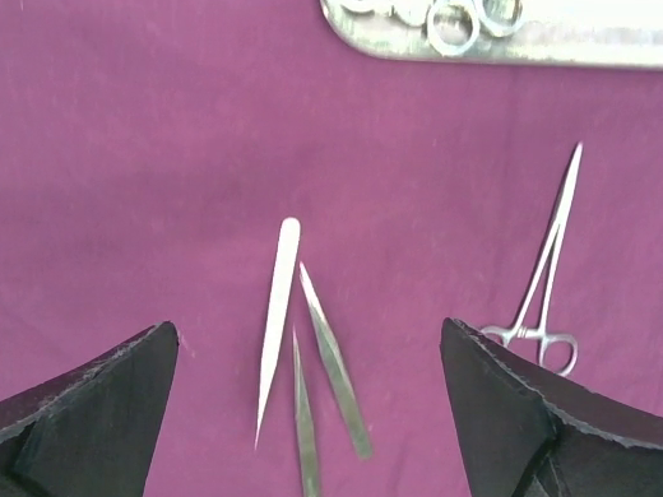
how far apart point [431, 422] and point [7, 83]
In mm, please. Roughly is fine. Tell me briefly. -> Close to 295 millimeters.
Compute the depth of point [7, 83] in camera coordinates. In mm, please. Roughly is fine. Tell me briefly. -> Somewhere near 237 millimeters.
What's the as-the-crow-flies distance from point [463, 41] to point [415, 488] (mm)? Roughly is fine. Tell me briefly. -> About 268 millimeters.
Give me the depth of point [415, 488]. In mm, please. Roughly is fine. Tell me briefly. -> It's roughly 317 millimeters from the lens.
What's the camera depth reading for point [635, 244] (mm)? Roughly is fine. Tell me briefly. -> Estimated at 289 millimeters.
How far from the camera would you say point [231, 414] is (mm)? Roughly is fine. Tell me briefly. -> It's about 291 millimeters away.
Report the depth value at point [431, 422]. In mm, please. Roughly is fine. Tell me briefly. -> Around 306 millimeters.
